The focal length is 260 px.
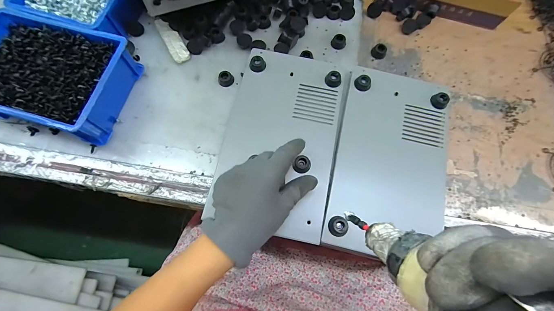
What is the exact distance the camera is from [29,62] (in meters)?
0.359

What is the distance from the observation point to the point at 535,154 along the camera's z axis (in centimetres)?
38.2

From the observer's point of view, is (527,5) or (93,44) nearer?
(93,44)

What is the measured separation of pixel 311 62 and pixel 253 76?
97 mm

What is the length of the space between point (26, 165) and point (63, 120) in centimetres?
10.3

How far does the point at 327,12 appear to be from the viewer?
44.1cm

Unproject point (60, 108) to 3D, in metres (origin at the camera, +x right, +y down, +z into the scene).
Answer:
(-0.270, -0.059, 0.325)

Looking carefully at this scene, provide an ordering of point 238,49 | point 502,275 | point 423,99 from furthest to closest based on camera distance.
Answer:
point 238,49, point 423,99, point 502,275

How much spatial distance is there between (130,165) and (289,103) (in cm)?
24.4

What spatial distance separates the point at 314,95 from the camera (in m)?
0.388

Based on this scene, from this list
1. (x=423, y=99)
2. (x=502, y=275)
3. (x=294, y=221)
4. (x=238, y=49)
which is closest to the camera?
(x=502, y=275)

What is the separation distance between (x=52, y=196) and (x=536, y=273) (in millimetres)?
1242

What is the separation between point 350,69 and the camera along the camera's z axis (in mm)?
407

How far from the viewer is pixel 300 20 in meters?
0.417

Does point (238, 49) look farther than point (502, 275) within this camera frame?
Yes

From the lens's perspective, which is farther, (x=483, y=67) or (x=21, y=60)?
(x=483, y=67)

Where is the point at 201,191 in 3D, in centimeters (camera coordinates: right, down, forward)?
(-10.3, 4.9, 35.7)

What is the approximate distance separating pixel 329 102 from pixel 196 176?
8.71 inches

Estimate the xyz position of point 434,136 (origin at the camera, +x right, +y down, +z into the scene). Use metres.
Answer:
(0.225, -0.027, 0.365)

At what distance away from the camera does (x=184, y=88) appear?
1.336 feet

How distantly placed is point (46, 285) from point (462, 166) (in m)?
0.983

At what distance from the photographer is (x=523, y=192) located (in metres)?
0.366

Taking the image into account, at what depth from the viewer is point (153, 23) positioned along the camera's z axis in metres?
0.441
